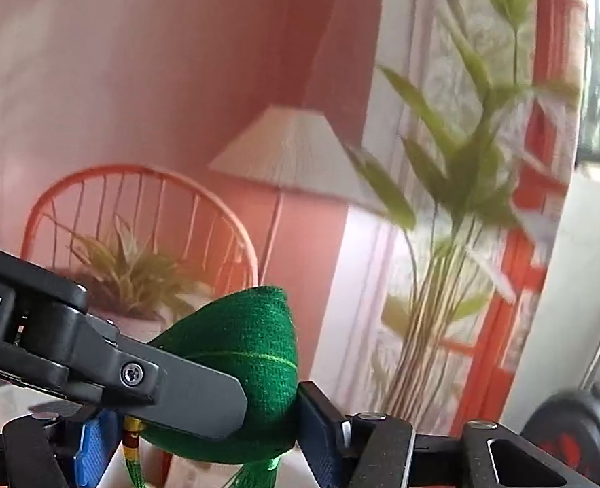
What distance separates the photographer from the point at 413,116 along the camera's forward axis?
0.81 meters

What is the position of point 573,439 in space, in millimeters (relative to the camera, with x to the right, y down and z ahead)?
(644, 422, 980)

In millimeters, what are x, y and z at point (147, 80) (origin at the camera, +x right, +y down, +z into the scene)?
(-241, -270, 775)

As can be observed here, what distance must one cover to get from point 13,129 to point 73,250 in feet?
0.80

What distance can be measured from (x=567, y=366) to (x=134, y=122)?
48.21 inches

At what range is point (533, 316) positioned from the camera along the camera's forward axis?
887 millimetres

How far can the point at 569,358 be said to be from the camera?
4.042ft

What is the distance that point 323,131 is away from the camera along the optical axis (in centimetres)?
80.7

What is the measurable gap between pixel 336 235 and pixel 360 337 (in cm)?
18.4

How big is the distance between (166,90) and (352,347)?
535 mm

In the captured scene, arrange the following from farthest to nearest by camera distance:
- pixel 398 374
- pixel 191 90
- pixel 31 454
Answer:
pixel 398 374, pixel 191 90, pixel 31 454

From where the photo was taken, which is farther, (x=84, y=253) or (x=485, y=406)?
(x=485, y=406)

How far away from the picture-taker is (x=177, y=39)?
2.515 ft

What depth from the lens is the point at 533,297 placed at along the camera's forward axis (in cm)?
87.9

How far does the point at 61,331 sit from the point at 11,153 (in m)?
0.84

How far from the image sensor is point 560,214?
2.808 feet

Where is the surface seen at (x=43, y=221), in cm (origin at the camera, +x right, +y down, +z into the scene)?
(-44.1, -4.3, 80.3)

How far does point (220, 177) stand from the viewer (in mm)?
810

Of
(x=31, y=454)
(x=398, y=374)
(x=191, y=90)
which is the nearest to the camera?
(x=31, y=454)

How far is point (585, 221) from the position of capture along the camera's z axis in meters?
1.19

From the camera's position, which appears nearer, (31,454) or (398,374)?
(31,454)

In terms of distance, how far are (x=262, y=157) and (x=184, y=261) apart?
0.22 m

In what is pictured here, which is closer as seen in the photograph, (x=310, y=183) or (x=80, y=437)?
(x=80, y=437)
